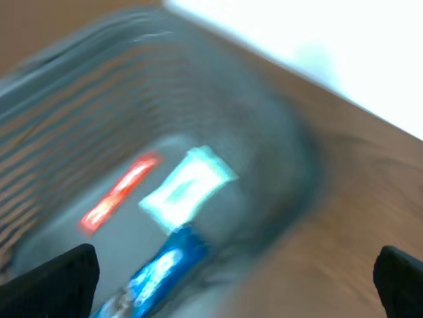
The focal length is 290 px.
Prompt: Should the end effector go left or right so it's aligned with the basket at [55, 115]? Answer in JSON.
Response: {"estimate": "left"}

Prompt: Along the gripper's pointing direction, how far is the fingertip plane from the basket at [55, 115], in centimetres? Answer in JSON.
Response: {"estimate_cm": 25.4}

